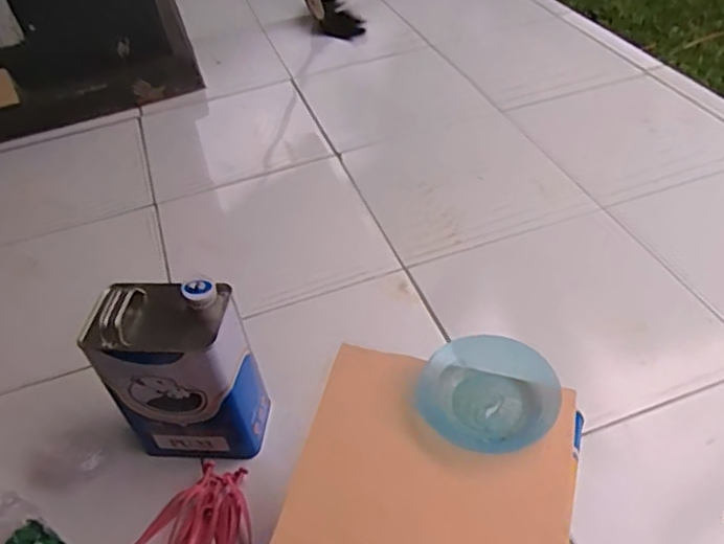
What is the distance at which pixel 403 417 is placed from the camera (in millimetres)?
579

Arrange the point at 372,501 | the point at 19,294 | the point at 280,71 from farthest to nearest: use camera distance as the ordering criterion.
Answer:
1. the point at 280,71
2. the point at 19,294
3. the point at 372,501

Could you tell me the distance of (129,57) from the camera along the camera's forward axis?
1460mm

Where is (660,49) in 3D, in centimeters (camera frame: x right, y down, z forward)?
(93.1, -69.3, 196.3)

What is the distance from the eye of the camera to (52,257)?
1.180 m

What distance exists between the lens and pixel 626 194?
46.77 inches

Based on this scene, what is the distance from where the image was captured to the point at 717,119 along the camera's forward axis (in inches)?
49.38

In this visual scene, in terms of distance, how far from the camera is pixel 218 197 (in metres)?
1.313

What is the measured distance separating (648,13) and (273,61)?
1.228 meters

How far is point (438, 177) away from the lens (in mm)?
1265

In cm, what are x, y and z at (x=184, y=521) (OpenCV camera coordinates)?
(-21.4, 30.1, 76.0)

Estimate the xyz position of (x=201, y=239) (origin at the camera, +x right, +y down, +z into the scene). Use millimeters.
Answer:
(-325, -67, 1276)

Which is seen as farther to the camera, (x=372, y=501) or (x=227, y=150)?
(x=227, y=150)

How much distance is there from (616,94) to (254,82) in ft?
2.882

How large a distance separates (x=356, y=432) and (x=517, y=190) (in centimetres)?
74.5

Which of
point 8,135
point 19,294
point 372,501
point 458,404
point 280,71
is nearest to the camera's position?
point 372,501

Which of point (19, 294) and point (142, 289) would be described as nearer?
point (142, 289)

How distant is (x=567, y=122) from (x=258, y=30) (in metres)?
0.890

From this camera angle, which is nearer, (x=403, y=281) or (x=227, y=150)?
(x=403, y=281)

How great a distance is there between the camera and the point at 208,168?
1.735 m

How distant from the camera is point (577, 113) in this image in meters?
1.347

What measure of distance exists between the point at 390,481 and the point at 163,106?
4.078 ft

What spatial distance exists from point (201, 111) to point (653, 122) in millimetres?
1038
